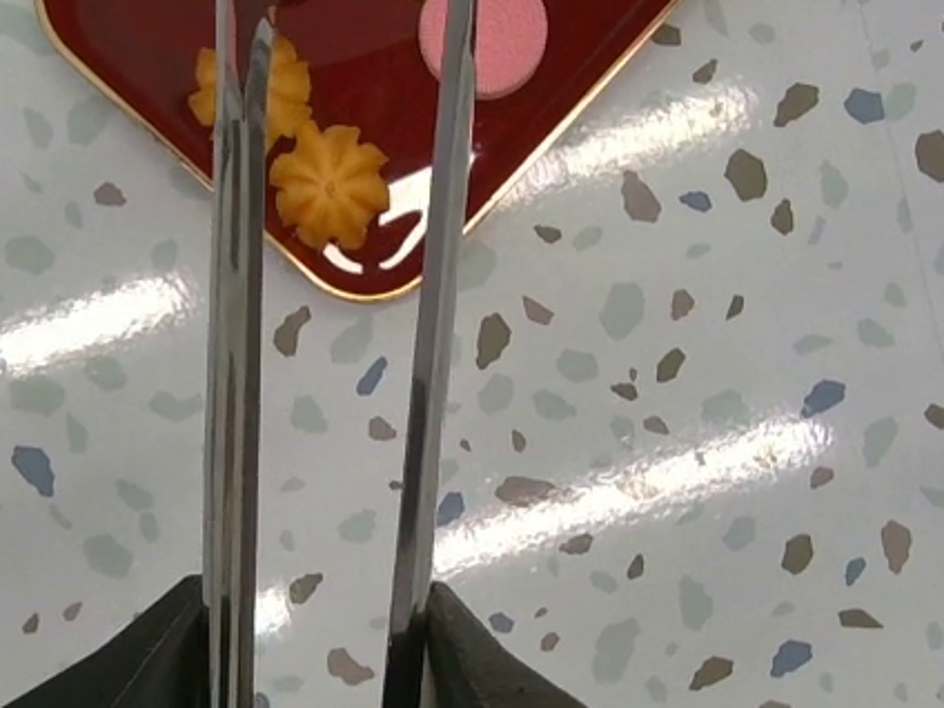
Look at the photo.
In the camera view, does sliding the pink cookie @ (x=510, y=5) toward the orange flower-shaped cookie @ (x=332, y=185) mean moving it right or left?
left
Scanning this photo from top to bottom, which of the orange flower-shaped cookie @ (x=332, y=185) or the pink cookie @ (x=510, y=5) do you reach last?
the orange flower-shaped cookie
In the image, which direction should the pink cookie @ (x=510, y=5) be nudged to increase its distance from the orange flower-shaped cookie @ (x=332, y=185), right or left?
right
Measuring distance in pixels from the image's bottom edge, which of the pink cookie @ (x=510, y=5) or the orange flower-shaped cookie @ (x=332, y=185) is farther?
the pink cookie
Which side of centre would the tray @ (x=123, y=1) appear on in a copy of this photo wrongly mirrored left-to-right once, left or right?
right
